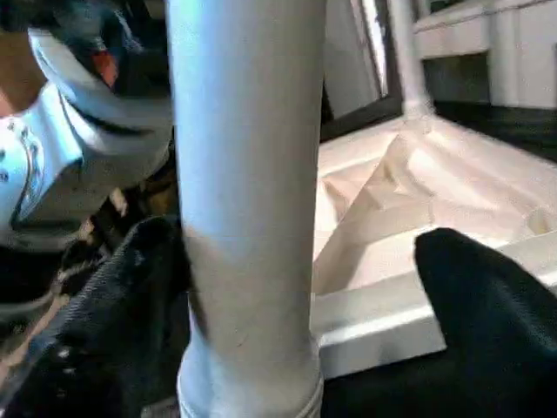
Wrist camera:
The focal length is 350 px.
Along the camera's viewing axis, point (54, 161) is 16.4 cm out.
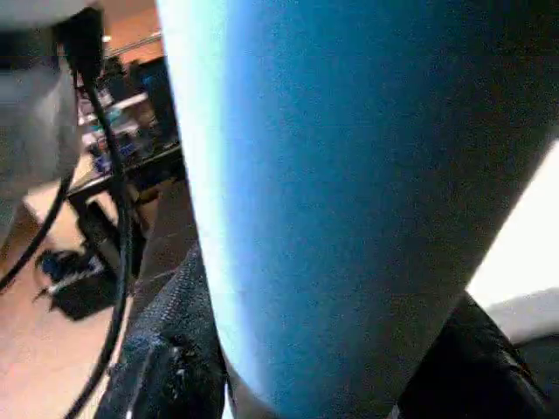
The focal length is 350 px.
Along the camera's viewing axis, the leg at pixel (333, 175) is 3.7 cm out.
